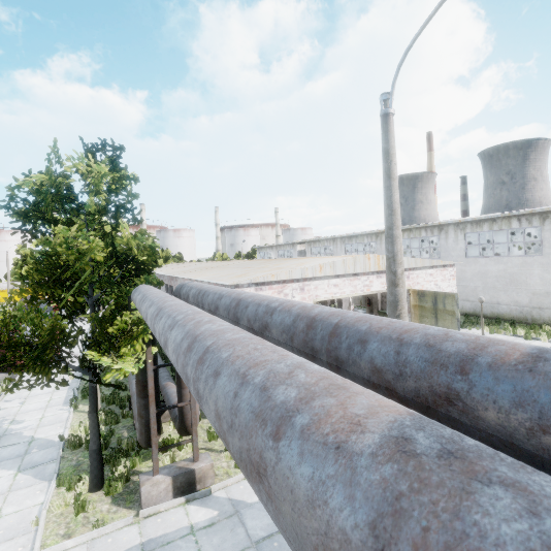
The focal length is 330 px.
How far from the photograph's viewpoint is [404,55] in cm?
580

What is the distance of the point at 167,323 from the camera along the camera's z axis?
135 inches

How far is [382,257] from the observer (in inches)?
583

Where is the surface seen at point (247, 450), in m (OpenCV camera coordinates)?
(-0.11, 0.67, 1.31)

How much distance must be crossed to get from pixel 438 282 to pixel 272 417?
17750mm

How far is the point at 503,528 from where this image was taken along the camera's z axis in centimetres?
61

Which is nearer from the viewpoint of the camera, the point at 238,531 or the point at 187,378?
the point at 187,378

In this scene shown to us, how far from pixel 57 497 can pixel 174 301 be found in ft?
27.6

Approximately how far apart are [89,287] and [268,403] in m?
9.39

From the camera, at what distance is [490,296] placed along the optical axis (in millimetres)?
25359

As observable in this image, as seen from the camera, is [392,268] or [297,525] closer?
[297,525]

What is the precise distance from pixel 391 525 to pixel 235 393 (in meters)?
0.94

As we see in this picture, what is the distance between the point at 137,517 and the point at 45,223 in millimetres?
7448

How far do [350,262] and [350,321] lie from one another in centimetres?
1178

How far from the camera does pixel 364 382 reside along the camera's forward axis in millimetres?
2249

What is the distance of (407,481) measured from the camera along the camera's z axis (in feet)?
2.55

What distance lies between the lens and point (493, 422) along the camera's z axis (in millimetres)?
1459

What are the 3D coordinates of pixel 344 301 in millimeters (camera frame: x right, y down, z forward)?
(4413, 1648, 20991)

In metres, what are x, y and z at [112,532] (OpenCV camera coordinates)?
(-3.57, 5.67, 7.77)

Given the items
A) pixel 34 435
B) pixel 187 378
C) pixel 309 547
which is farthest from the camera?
pixel 34 435

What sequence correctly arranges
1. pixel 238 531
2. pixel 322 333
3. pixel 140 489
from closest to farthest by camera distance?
1. pixel 322 333
2. pixel 238 531
3. pixel 140 489

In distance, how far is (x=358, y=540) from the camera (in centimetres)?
77
